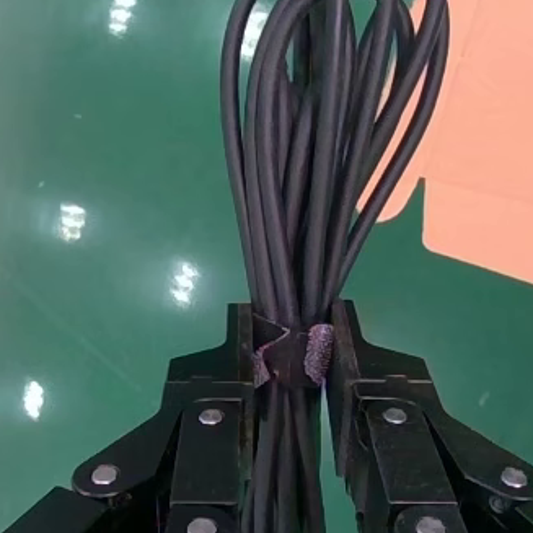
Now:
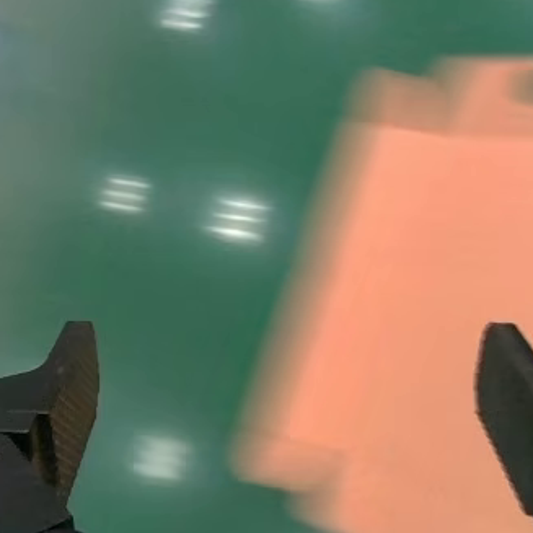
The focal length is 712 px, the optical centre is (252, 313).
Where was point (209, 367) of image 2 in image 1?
hidden
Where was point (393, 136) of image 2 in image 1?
out of view
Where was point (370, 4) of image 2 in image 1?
out of view
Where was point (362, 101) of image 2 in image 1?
out of view
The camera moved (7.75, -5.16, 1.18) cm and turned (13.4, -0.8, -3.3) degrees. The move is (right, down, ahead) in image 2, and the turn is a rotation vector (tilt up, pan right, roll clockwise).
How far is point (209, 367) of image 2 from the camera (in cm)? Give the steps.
In image 1: hidden, so can't triangulate
Depth ≈ 61.5 cm
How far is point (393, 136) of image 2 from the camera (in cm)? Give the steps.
In image 1: out of view, so can't triangulate
Depth ≈ 50.6 cm
